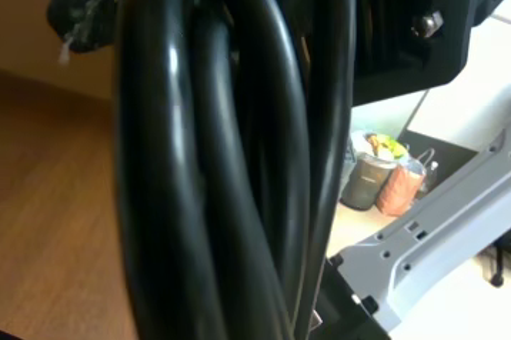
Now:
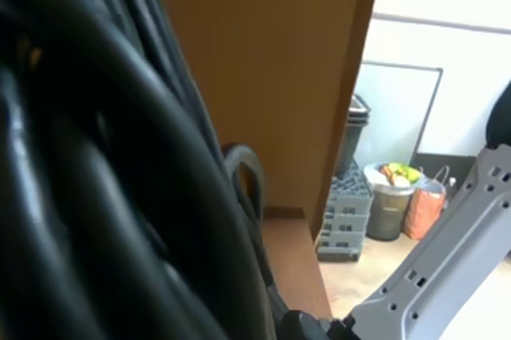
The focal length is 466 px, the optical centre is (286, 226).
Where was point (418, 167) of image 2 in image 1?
[405, 144]
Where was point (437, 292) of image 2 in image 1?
[434, 248]
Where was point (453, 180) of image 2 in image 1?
[435, 164]
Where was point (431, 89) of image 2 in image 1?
hidden
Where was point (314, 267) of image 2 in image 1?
hidden
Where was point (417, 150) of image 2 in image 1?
[407, 127]
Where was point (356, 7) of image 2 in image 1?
out of view
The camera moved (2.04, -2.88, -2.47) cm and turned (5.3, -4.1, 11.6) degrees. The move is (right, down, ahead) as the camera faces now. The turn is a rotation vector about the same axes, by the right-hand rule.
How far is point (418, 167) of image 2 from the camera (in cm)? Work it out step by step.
In image 1: (405, 144)
Lens distortion: small
With the camera's turn undone = (405, 144) rotated by (-5.3, 4.1, -11.6) degrees = (424, 161)
Parallax in x = 424 − 418 = 6 px, too small to triangulate
Depth ≈ 251.5 cm
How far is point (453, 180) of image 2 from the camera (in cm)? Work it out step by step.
In image 1: (435, 164)
Lens distortion: small
With the camera's turn undone = (435, 164) rotated by (-5.3, 4.1, -11.6) degrees = (459, 174)
Parallax in x = 459 − 453 = 6 px, too small to triangulate
Depth ≈ 254.1 cm
